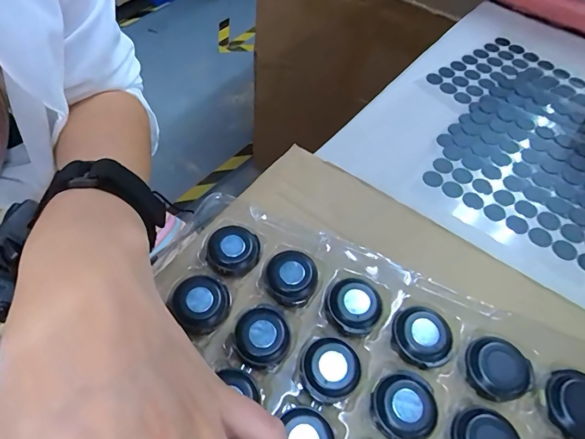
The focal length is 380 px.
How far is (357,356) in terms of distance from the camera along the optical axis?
195mm

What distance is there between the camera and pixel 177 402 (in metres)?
0.129

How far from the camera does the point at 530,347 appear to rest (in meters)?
0.204

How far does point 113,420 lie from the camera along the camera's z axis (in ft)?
0.369

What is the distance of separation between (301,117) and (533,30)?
0.488 meters

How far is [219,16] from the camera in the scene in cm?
157.0

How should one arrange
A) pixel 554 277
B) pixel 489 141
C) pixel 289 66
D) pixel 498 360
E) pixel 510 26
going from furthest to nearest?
pixel 289 66 > pixel 510 26 > pixel 489 141 > pixel 554 277 > pixel 498 360

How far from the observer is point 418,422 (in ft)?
0.589

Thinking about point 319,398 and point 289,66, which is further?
point 289,66

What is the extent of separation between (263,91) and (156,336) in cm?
80.4

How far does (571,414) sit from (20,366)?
23.5 centimetres

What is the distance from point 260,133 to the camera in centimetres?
95.2

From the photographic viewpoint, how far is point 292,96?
81.8 cm

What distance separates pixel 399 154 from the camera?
322 mm

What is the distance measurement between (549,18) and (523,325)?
0.365 m

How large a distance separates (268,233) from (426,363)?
10.9cm

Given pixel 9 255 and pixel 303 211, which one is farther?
pixel 303 211

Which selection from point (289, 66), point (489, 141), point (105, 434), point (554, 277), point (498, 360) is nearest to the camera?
point (105, 434)

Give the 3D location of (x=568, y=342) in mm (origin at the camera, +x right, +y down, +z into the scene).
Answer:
(142, 64, 209)

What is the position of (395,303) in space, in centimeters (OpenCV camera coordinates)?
(5.5, 4.5, 21.0)

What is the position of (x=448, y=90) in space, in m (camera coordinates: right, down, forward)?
(0.134, -0.112, 0.340)

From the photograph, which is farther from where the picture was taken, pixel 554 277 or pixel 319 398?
pixel 554 277

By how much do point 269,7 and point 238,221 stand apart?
66.0 centimetres
